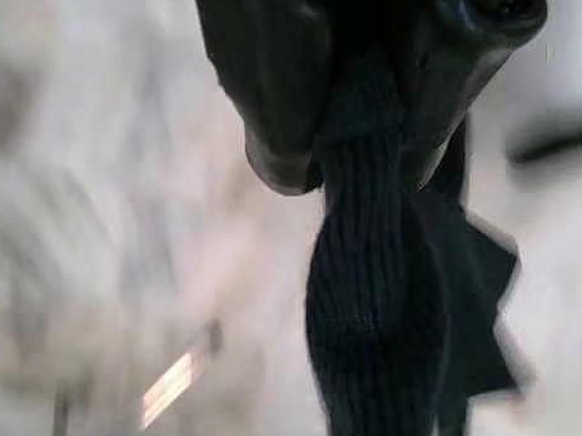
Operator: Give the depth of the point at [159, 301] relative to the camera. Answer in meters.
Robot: Close to 1.009 m.
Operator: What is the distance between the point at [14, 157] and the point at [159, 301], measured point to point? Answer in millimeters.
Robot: 380 mm
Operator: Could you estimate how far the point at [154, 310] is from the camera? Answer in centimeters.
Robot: I'd estimate 101.9 cm.
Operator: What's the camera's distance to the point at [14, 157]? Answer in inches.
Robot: It's 36.9 in away.
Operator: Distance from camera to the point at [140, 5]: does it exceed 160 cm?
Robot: No
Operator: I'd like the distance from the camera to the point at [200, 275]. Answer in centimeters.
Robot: Its depth is about 97.1 cm.
